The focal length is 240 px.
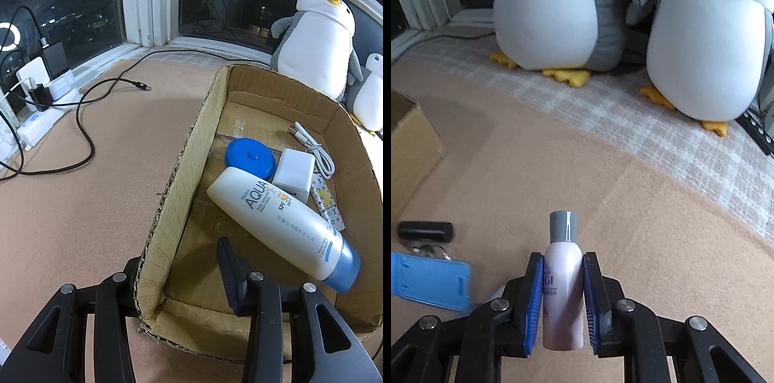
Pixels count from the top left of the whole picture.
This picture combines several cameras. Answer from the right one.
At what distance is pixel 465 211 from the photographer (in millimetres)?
176

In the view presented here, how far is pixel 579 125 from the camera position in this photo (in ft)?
0.729

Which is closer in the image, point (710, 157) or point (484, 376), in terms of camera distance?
point (484, 376)

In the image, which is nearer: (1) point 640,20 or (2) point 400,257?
(2) point 400,257

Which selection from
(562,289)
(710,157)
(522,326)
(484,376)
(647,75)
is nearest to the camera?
(484,376)

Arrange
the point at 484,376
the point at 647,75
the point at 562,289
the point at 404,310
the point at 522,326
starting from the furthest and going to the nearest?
1. the point at 647,75
2. the point at 404,310
3. the point at 562,289
4. the point at 522,326
5. the point at 484,376

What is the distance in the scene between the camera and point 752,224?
6.88 inches

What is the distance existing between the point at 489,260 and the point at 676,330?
134 millimetres

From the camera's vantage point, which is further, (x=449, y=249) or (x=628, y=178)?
(x=628, y=178)

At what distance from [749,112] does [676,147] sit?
144mm

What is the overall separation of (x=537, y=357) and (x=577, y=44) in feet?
0.909

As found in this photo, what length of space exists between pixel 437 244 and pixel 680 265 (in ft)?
0.611

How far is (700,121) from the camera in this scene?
9.11 inches

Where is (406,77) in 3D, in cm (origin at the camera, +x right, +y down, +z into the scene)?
(-29.9, -20.2, 29.2)

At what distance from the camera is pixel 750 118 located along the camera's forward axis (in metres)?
0.228

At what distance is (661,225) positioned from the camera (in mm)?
173

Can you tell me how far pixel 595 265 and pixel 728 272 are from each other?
12.4cm

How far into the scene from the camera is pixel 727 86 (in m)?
0.170

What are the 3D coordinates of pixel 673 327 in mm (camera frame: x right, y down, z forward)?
(34, 48, 71)

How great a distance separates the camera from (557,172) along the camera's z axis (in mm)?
194

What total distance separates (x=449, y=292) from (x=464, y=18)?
22.16 inches

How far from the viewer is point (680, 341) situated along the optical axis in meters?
0.064

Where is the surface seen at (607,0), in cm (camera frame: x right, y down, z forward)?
(2.9, -19.1, 18.1)
